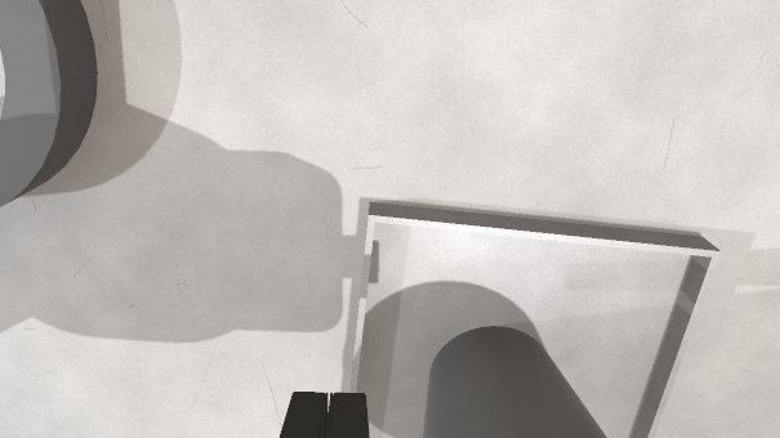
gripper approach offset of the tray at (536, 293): 6.5 cm
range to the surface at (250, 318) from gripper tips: 8.1 cm
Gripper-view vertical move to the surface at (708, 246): Up
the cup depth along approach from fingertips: 1.0 cm
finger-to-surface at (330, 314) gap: 7.2 cm
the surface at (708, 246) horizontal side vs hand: Right
